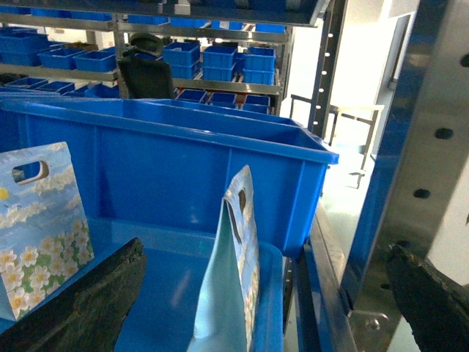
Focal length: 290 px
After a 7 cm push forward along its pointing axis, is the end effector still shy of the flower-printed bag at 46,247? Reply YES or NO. YES
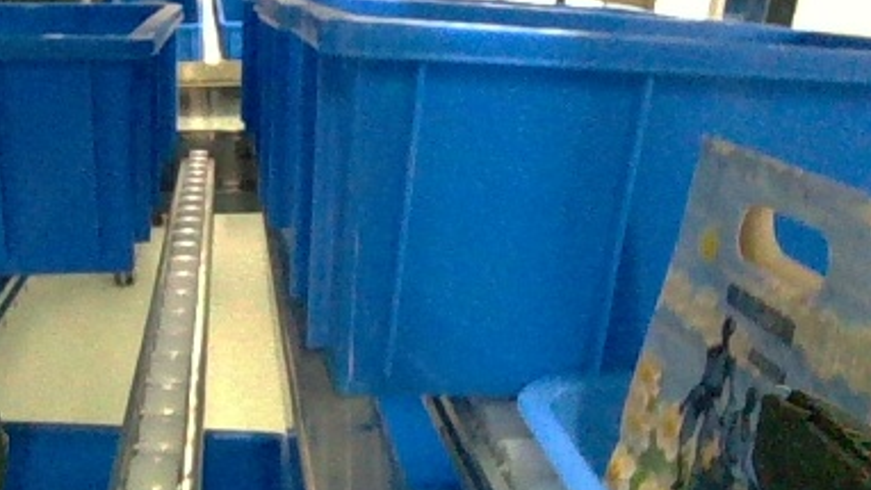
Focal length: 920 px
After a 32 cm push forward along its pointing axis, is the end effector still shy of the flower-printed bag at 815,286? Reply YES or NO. NO
